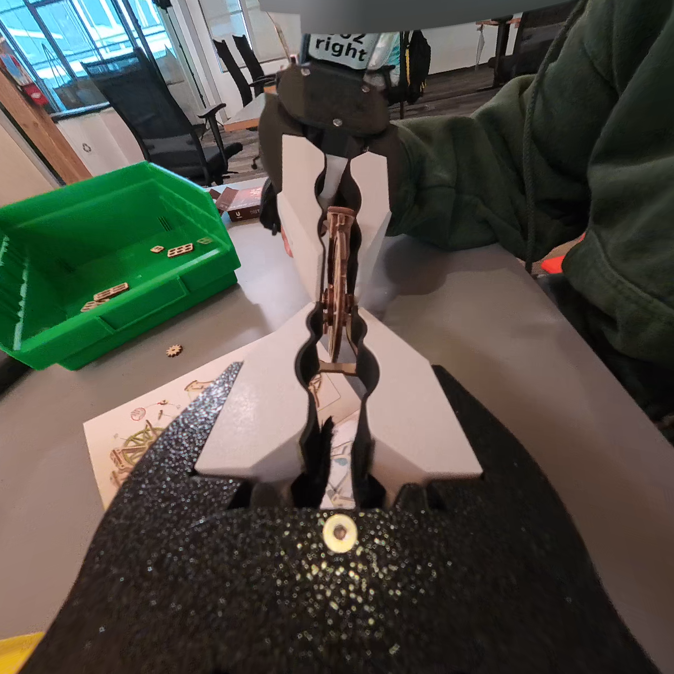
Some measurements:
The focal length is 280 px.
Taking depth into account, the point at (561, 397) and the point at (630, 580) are 9.2 centimeters apart.
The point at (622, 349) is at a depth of 18.2 centimeters.
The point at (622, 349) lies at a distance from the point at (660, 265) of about 5.9 centimeters.
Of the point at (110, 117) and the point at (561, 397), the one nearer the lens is the point at (561, 397).
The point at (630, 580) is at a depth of 12.4 centimeters.
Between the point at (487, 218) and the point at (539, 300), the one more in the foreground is the point at (539, 300).
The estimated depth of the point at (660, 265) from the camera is 14.7 centimeters.
